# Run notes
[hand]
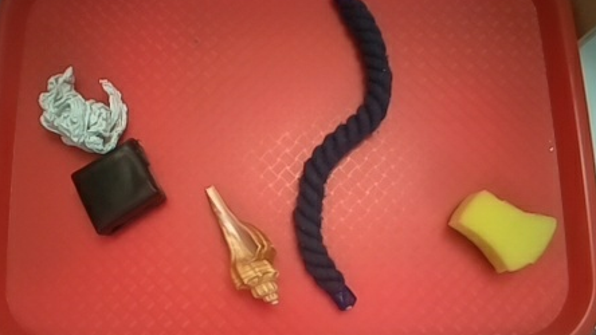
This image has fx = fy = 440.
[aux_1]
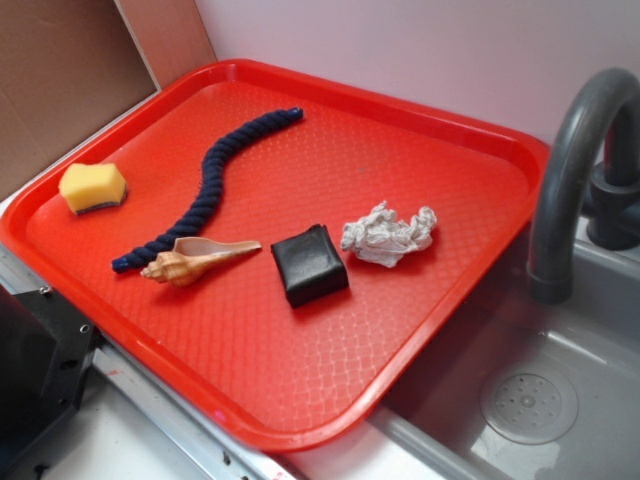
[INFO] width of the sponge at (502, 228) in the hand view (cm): 3.8
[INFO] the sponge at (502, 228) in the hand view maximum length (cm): 5.9
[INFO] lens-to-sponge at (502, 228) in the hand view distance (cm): 26.4
